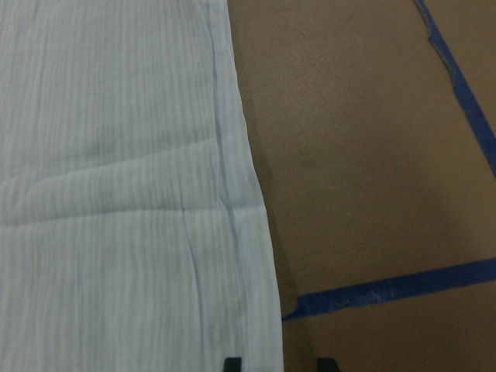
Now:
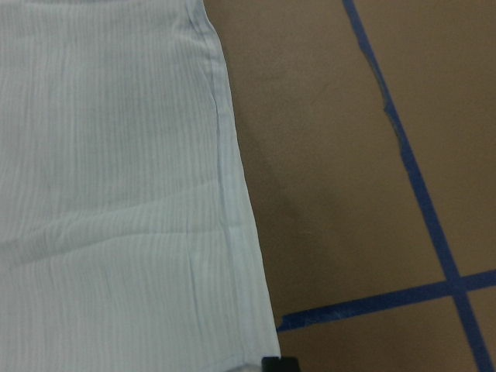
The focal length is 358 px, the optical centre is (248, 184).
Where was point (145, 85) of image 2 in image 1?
[129, 22]
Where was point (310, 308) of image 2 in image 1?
[337, 288]
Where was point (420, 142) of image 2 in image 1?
[478, 76]
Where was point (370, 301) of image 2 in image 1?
[421, 278]
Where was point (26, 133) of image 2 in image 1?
out of view
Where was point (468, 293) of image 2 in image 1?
out of view
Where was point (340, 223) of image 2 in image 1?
[376, 176]
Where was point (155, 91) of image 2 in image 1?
[140, 28]
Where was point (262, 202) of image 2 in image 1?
[270, 152]
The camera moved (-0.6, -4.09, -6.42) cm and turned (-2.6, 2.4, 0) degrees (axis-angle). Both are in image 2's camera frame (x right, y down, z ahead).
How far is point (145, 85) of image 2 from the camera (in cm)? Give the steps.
Same point in image 1: (129, 22)
Lens distortion: small
With the camera's turn undone = (129, 22) rotated by (2.6, -2.4, 0) degrees = (109, -1)
Disparity in y = -1 - 85 = -86 px
Pixels from centre = -1 - 184 = -185 px
Depth = (focal length * move down - pixels from centre * move ahead) / disparity = (358 * (-4.09) - (-185) * (-6.42)) / (-86) = (-1464.22 - 1187.7) / (-86) = -2651.92 / (-86) = 30.8 cm
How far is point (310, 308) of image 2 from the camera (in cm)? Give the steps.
Same point in image 1: (337, 288)
Lens distortion: small
With the camera's turn undone = (337, 288) rotated by (2.6, -2.4, 0) degrees = (320, 270)
Disparity in y = 270 - 308 = -38 px
Pixels from centre = 270 - 184 = 86 px
Depth = (focal length * move down - pixels from centre * move ahead) / disparity = (358 * (-4.09) - 86 * (-6.42)) / (-38) = (-1464.22 - (-552.12)) / (-38) = -912.1 / (-38) = 24.0 cm
